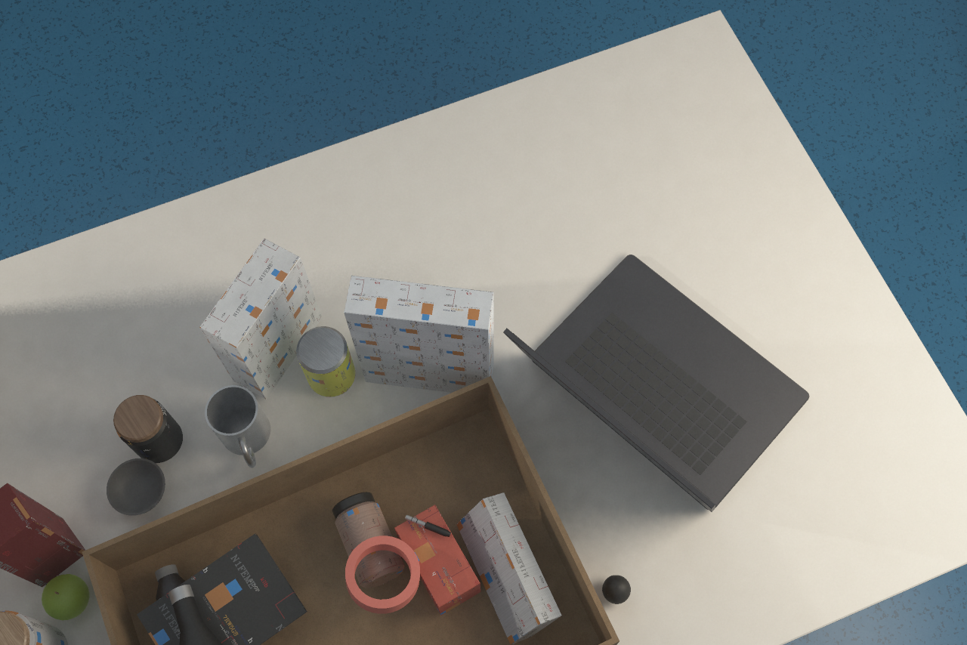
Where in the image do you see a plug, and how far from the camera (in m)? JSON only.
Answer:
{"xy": [429, 526], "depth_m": 1.529}

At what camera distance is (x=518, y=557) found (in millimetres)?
1508

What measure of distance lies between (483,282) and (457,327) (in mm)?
325

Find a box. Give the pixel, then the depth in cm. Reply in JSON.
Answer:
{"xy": [440, 562], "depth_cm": 152.2}

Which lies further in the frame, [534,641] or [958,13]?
[958,13]

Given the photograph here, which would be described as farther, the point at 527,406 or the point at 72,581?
the point at 527,406

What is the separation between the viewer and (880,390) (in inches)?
66.64

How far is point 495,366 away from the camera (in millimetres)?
1713

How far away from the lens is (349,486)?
1.639 m

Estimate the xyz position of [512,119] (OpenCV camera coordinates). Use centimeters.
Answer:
(4.9, -34.3, 188.6)

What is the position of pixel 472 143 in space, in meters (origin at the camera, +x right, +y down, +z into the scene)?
(-0.018, -0.299, 1.869)

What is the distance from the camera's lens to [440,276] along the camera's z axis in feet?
5.820

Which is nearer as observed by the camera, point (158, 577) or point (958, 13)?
point (158, 577)

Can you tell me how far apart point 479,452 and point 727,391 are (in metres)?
0.385

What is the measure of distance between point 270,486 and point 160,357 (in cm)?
31.2

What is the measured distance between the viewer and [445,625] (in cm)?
156.0

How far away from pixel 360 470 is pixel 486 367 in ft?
0.831

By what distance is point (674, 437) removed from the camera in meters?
1.654

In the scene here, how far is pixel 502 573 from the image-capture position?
1522 mm
